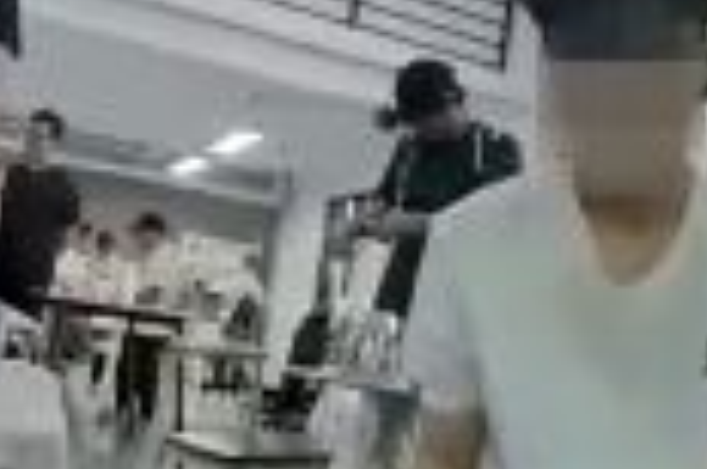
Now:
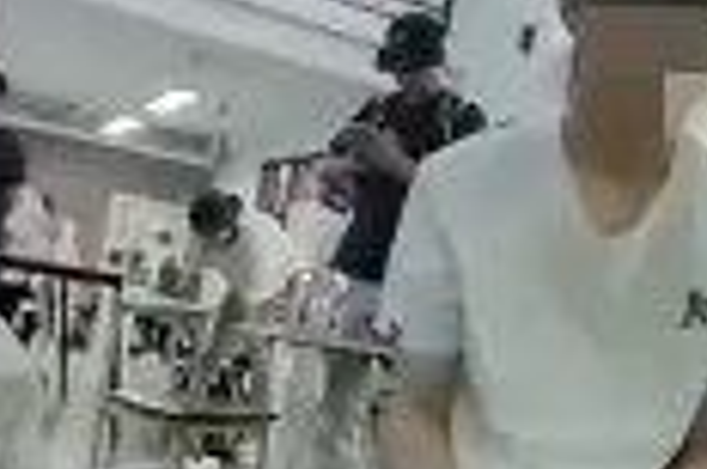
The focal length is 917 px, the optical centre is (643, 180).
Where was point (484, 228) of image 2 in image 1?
[498, 280]
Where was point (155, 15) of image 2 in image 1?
[216, 58]
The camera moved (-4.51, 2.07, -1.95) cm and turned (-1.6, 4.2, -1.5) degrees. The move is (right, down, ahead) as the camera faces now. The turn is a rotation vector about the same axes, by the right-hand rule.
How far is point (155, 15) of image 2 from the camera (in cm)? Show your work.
In image 1: (216, 58)
Lens distortion: too large to triangulate
Depth: about 521.3 cm
